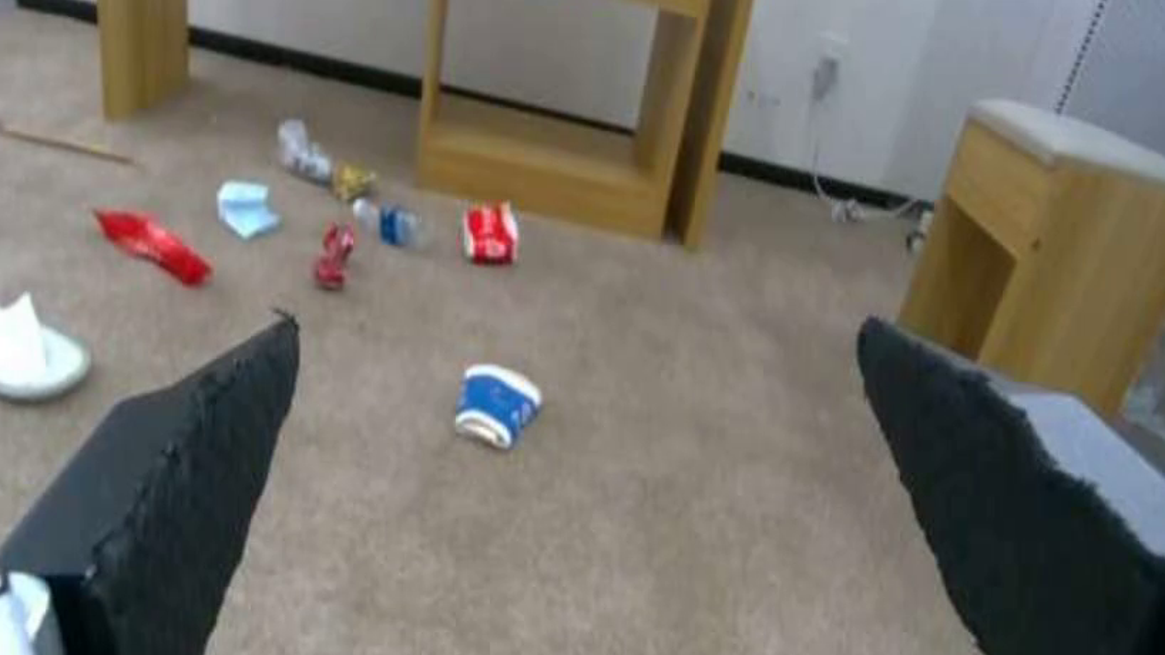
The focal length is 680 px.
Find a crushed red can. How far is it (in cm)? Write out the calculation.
Location: (489, 224)
Edge pixels: (463, 233), (517, 233)
Size in the image = 517 - 463 = 54 px
Actual size ~ 10.8 cm
Distance = focal length * actual size / size in the image = 680 * 10.8 / 54 = 136.0 cm
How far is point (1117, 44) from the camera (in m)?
1.426
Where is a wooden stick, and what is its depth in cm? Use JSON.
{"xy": [4, 128], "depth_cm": 134.6}
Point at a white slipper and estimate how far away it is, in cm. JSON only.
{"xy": [19, 359], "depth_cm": 81.6}
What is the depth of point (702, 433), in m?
1.049
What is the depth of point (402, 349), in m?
1.054
